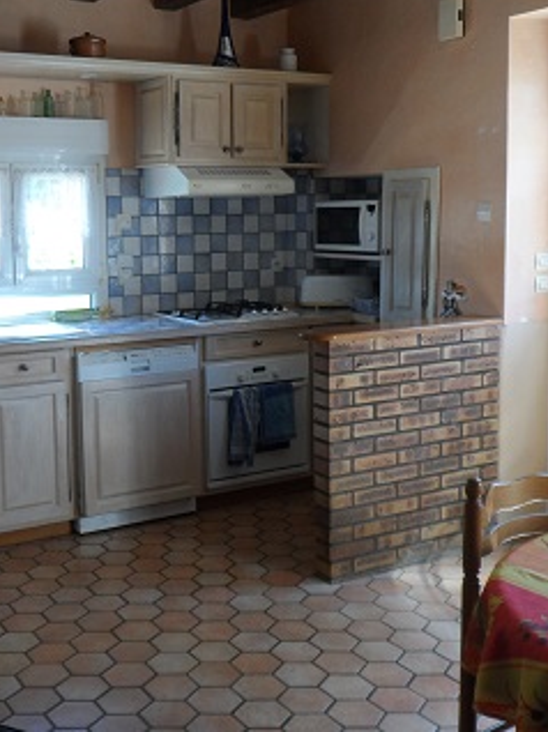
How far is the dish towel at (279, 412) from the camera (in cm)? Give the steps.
Edge pixels: (277, 381), (277, 450)
Real size ≈ 34.8 cm
Size in the image = 450 - 381 = 69 px
Focal length ≈ 930 px
Depth = focal length * real size / size in the image = 930 * 34.8 / 69 = 469.0 cm
